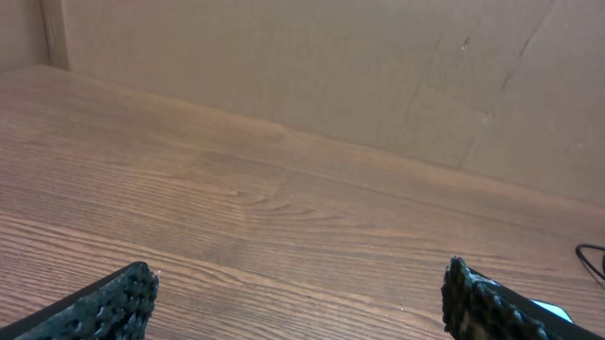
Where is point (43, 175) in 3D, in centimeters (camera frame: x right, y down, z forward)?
(-29.4, 0.5, 34.3)

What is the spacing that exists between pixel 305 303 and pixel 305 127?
1.315ft

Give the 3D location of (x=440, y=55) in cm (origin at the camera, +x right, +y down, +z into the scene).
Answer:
(24.2, -20.4, 53.9)

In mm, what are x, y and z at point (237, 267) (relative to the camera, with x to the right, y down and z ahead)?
(-64, 94, 298)

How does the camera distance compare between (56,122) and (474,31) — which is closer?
(56,122)

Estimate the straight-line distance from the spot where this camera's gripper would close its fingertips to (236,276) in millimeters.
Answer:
214

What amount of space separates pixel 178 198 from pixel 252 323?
0.179 meters

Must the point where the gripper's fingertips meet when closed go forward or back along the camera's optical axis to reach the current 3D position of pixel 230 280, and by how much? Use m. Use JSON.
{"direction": "forward", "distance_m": 0.188}

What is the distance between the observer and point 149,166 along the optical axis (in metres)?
0.402

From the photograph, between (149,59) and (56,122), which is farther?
(149,59)

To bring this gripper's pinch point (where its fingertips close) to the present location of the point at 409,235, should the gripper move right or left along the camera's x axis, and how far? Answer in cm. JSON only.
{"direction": "right", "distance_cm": 14.1}

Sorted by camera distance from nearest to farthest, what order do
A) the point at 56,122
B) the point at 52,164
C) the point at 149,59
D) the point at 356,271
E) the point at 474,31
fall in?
the point at 356,271 → the point at 52,164 → the point at 56,122 → the point at 474,31 → the point at 149,59

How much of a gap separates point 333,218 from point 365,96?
0.937 feet

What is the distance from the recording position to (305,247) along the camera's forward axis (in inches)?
13.45

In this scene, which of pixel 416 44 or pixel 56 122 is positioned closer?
pixel 56 122

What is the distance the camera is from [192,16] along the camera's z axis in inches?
21.39

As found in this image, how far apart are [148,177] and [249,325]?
0.233m

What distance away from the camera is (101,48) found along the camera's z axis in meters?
0.584

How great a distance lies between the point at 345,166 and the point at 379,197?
0.089 meters

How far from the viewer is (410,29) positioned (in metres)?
0.524

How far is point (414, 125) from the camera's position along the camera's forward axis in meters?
0.602

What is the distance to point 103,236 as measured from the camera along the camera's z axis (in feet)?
0.958

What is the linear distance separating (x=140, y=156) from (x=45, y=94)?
0.795 ft

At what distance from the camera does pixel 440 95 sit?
572 millimetres

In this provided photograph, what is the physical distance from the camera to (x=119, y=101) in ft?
1.781

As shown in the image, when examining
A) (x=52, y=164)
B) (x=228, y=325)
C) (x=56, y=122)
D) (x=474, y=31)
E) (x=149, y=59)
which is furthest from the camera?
(x=149, y=59)

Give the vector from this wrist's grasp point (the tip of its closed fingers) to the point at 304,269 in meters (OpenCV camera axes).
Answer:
(0.002, 0.068, 0.219)
